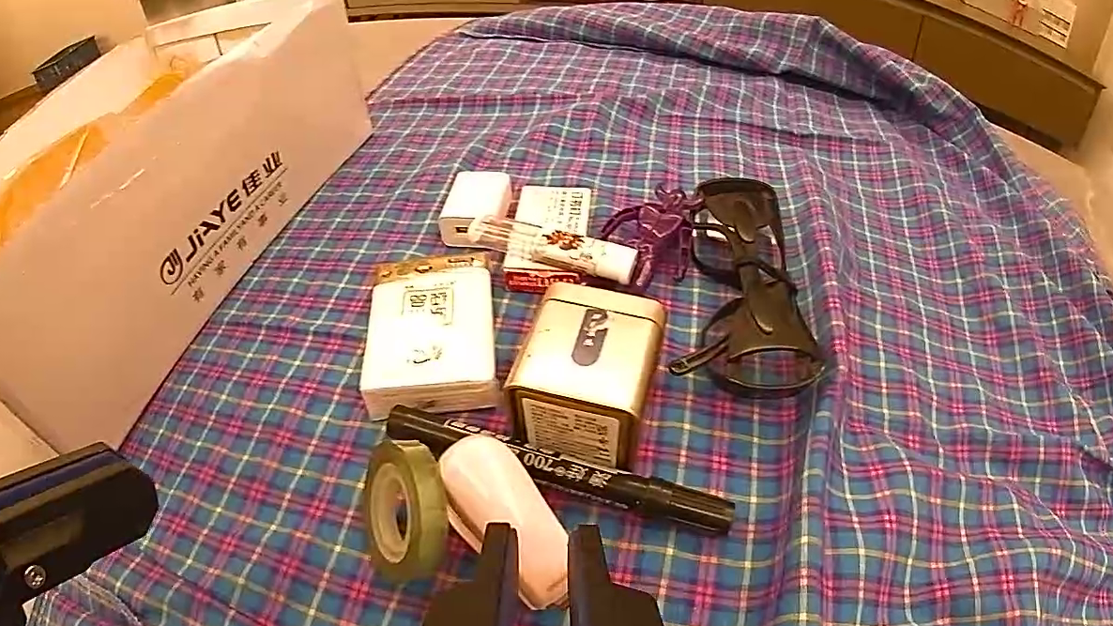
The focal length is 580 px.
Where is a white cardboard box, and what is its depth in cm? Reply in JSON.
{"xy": [104, 287], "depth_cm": 20.5}
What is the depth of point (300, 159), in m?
0.317
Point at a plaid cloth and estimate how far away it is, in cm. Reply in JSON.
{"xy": [985, 528], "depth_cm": 17.6}
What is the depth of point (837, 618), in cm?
16.1
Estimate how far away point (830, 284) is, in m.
0.249
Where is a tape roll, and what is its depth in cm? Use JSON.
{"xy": [401, 486], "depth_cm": 18.3}
